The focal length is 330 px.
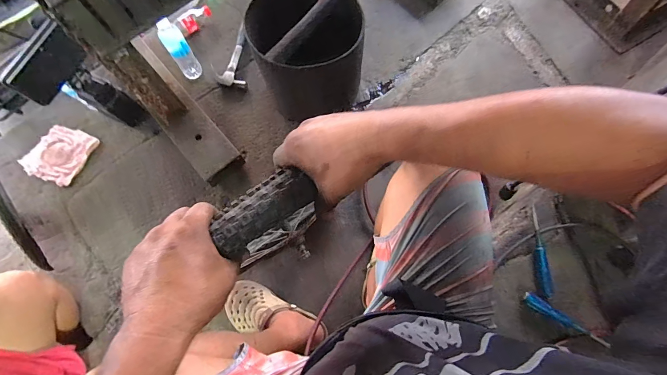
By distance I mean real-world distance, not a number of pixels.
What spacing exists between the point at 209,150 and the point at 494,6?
3.653 feet

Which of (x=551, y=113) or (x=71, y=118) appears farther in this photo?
(x=71, y=118)

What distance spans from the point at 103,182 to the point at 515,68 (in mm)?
1374

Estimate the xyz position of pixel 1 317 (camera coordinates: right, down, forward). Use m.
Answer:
(-0.699, 0.276, 0.721)

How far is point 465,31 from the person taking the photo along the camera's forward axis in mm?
1161

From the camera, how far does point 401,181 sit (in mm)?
579

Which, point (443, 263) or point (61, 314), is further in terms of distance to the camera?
point (61, 314)

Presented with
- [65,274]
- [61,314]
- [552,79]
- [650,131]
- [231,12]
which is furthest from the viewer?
[231,12]

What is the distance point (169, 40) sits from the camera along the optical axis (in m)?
1.01

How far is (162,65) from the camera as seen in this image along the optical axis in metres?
1.11

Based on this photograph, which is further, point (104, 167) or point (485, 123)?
point (104, 167)

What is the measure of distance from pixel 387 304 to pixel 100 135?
1.07 metres

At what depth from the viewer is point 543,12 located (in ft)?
3.96

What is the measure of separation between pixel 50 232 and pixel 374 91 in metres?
1.06

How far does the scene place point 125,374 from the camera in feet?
0.84

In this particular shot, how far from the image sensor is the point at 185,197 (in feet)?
3.35

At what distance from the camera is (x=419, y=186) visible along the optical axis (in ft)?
1.83

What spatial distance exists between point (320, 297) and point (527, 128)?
0.81 metres

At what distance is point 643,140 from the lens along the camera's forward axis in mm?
220

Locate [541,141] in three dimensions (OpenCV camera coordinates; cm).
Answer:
(16.2, -3.6, 25.0)

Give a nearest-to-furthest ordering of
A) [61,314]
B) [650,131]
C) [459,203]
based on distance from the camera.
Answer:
[650,131], [459,203], [61,314]

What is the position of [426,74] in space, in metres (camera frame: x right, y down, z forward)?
(0.316, -0.380, 1.109)

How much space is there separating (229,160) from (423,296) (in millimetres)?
696
